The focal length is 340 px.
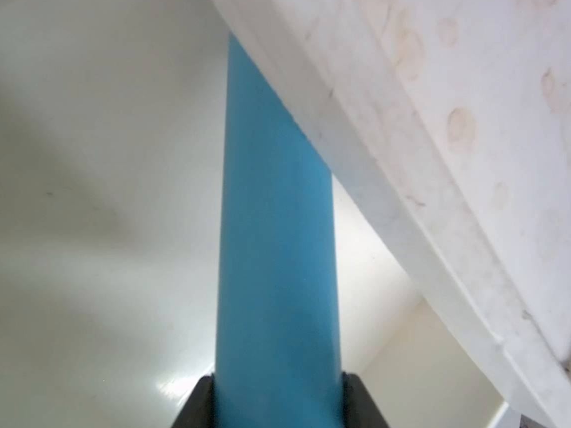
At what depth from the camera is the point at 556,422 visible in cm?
13.8

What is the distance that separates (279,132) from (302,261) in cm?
3.1

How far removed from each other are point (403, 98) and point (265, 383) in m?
0.067

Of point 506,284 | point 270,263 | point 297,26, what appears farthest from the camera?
point 506,284

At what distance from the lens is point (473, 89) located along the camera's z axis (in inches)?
3.61

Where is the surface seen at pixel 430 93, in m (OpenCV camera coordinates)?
(0.037, -0.029, 0.085)

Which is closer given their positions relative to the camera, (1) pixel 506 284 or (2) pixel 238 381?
(2) pixel 238 381

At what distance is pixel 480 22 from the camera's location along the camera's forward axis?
9.2 centimetres

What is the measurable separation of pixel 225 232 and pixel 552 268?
0.123 m

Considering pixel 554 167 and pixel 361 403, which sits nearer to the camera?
pixel 361 403

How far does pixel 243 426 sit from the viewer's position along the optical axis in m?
0.073

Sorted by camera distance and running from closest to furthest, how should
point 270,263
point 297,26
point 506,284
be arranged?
point 297,26 → point 270,263 → point 506,284

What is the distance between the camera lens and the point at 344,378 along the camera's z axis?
89 millimetres

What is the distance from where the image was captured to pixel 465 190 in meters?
0.092

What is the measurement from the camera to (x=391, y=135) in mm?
79

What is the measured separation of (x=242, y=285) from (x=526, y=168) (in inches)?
3.95

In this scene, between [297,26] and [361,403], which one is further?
[361,403]

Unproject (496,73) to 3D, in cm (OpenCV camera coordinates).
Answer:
(6.1, -3.8, 9.7)

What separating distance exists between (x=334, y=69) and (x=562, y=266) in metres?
0.127

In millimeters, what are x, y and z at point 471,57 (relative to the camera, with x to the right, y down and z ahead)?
(50, -40, 90)

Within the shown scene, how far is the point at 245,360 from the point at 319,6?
0.229ft

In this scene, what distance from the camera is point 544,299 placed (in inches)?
4.90

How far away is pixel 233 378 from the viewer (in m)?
0.077
